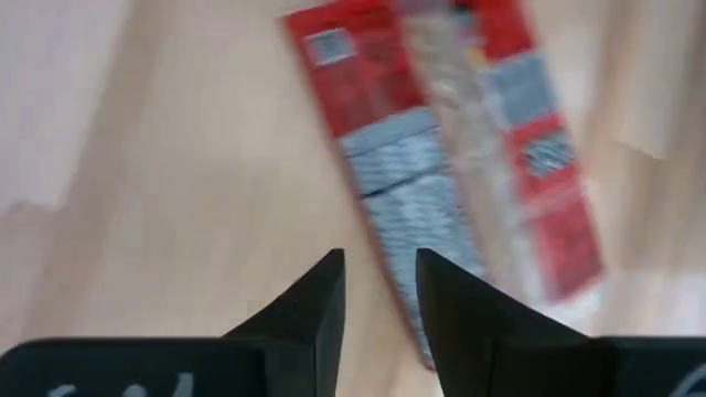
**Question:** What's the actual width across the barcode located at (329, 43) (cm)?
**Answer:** Looks like 1.6 centimeters.

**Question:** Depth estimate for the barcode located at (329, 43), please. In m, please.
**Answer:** About 0.140 meters from the camera.

